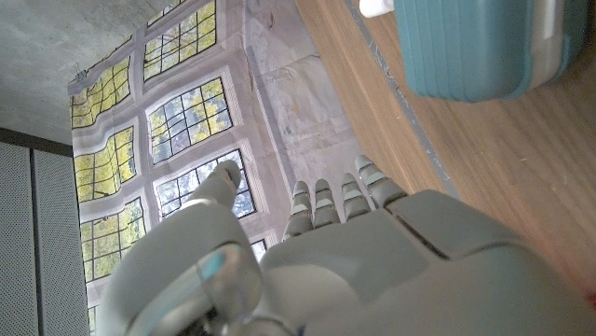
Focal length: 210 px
The spot at pixel (291, 35) — depth? A rough figure will do.
62 cm.

I'd like to know how much farther the spot at pixel (118, 131) is than the spot at pixel (498, 190) from where the camera is. A rough figure will do.
52 cm.

Find the depth of the spot at pixel (240, 165). A rough figure will do.
55 cm.

Which one's nearer, the spot at pixel (101, 14) or the spot at pixel (404, 107)?
The spot at pixel (404, 107).

Guess how far the spot at pixel (372, 51) is from the lens. A rough figure will do.
29 cm.

